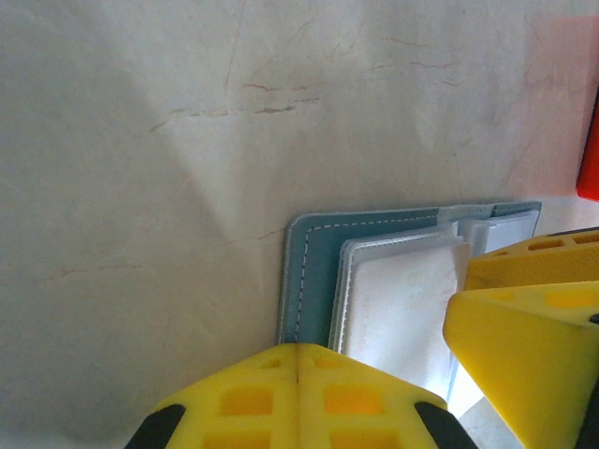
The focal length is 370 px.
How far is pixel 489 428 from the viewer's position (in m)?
0.235

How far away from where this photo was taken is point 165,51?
61mm

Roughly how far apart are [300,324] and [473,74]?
0.346 feet

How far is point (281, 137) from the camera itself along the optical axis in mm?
81

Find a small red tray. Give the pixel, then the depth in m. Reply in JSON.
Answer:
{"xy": [590, 159], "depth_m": 0.237}

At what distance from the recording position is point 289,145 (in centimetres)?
8.3

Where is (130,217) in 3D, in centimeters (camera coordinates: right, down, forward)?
(-2.8, -0.1, 6.4)

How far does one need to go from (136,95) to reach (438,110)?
0.095m

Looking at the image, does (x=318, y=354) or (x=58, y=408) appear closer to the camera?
(x=58, y=408)

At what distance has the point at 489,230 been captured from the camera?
13.9 cm

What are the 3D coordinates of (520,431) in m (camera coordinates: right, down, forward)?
(0.050, 0.045, 0.080)

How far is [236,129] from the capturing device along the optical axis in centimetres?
7.3

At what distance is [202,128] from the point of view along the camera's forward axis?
0.069m

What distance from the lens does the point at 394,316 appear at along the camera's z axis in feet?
0.343

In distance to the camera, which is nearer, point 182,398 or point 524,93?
point 182,398

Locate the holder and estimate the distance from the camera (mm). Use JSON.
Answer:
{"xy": [314, 271], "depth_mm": 90}

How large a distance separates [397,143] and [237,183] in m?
0.055

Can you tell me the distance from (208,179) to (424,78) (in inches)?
3.02

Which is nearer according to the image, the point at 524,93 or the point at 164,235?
the point at 164,235
